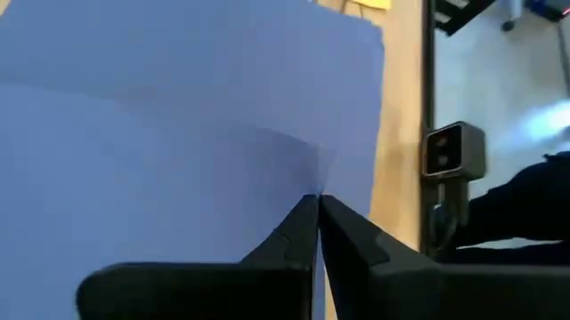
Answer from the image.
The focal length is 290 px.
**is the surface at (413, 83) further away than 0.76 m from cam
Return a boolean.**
False

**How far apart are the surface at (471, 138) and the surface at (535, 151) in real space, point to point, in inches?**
Around 66.7 in.

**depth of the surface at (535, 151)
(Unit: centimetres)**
It's roughly 151.7 cm from the lens.

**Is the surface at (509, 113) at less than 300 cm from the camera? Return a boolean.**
True

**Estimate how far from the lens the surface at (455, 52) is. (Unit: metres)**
Estimated at 1.554 m.

